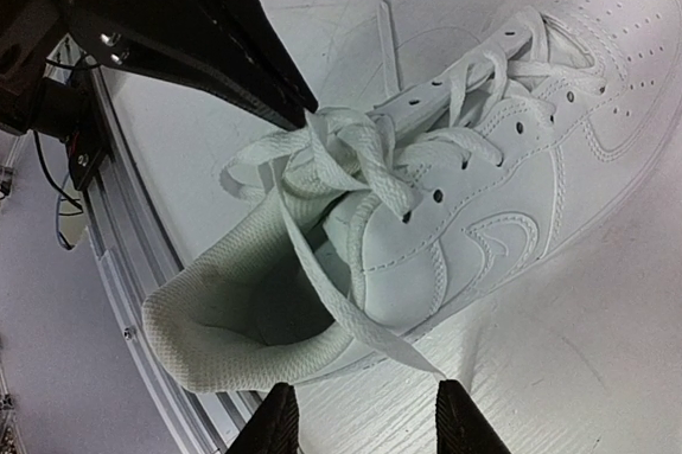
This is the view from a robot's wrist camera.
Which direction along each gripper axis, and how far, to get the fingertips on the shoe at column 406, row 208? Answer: right by 0.8 centimeters; up by 3.4 centimeters; forward by 3.7 centimeters
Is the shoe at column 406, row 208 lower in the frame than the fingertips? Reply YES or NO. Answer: NO
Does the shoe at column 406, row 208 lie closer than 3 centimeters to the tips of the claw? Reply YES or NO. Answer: NO
